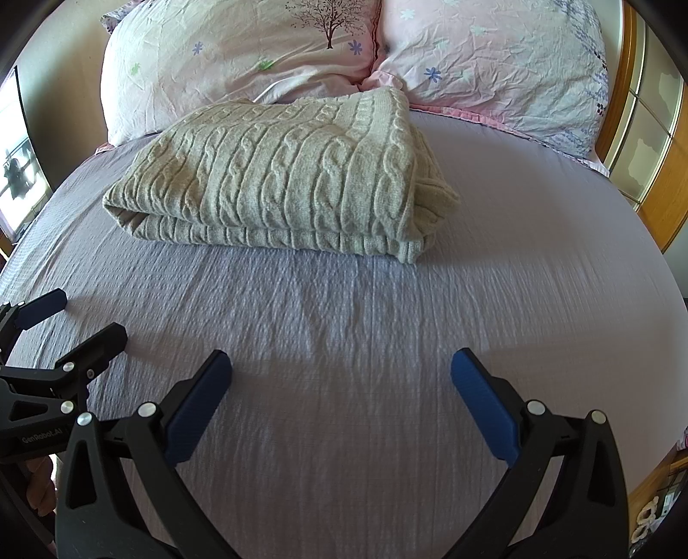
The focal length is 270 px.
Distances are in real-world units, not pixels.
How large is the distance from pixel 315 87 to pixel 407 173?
29.6cm

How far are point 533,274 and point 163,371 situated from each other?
228 millimetres

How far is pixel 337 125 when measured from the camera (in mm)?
138

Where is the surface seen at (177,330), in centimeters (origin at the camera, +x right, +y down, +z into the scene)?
(-8.7, 2.5, 11.8)

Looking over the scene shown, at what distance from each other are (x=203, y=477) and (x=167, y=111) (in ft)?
1.507

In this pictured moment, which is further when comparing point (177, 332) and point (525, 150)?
point (525, 150)

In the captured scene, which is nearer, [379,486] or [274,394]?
[379,486]

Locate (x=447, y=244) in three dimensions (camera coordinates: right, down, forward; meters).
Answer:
(0.067, -0.024, 0.158)

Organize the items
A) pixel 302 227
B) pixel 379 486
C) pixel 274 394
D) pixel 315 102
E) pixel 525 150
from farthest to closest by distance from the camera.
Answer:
pixel 525 150 → pixel 315 102 → pixel 302 227 → pixel 274 394 → pixel 379 486

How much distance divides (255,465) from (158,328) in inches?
3.49

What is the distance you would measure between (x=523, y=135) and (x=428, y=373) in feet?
1.423

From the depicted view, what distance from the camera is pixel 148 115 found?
27.9 centimetres

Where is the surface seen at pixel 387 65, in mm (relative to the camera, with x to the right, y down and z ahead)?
(63, -310, 279)

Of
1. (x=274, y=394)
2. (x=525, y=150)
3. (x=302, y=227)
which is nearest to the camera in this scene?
(x=274, y=394)

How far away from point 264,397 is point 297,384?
0.052 ft

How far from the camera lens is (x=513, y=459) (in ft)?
0.162

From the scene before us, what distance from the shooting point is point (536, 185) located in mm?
221

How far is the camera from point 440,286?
5.47 inches

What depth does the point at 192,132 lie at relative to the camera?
5.33 inches

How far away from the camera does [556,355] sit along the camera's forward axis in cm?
11.0

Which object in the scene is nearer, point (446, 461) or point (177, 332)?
point (446, 461)

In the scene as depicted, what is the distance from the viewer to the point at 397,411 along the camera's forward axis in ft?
0.329

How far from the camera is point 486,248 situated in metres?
0.158
